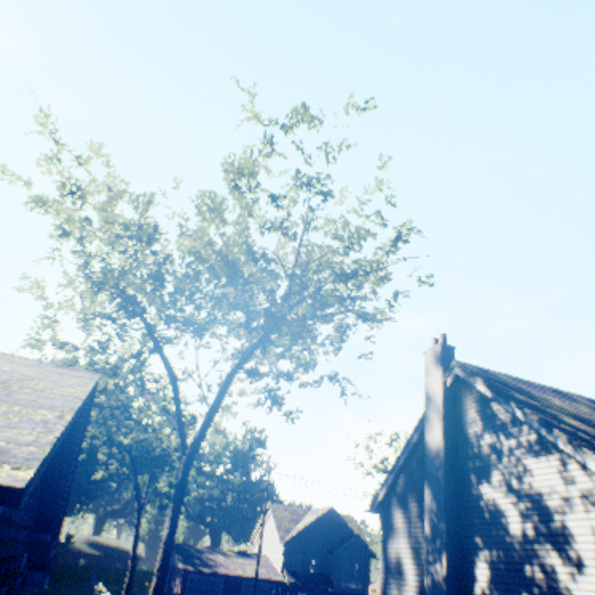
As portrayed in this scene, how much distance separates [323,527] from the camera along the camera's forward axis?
54272 millimetres

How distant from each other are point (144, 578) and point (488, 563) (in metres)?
63.6

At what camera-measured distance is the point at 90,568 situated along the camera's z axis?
6144cm

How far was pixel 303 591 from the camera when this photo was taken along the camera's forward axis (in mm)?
50724

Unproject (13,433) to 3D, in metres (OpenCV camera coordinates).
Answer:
(-1.23, 0.59, 2.14)

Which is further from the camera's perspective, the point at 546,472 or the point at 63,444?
the point at 546,472

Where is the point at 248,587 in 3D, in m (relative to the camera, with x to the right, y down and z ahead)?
(-4.91, 28.97, 48.85)

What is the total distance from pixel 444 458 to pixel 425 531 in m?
2.39

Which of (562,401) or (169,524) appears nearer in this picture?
(562,401)

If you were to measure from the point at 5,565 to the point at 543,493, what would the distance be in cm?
1219

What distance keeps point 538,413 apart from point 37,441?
14.1m

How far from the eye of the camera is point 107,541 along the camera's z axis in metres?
75.3

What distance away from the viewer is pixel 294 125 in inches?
741

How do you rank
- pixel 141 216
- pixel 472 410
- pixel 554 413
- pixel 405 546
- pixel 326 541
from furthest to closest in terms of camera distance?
1. pixel 326 541
2. pixel 141 216
3. pixel 405 546
4. pixel 472 410
5. pixel 554 413

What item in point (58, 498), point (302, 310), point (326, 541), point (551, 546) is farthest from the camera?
point (326, 541)

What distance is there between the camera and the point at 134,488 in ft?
145

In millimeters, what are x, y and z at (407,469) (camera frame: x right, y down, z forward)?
(4087, 6496, 18751)

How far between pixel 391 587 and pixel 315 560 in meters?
50.1

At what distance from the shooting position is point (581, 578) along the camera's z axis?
1143 cm

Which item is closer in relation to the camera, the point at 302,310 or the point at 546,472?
the point at 546,472

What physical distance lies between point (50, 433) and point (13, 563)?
8.47 meters

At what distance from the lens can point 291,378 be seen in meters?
25.1

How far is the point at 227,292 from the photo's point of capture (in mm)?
23071
